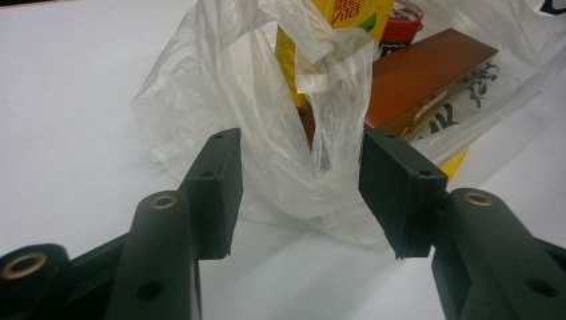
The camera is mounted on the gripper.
camera-to-point (310, 183) distance:
13.6 cm.
distance point (167, 210) to point (171, 192):
0.8 cm.
point (167, 210)/point (134, 107) closer to camera:
Point (167, 210).
camera depth of point (30, 79):
23.3 cm.
viewer distance to point (389, 127):
17.3 cm.
depth reading for point (256, 258):
15.7 cm.
est. distance point (30, 79) to point (389, 127):
27.9 cm.
sensor-to-point (171, 192) distance:
7.8 cm.
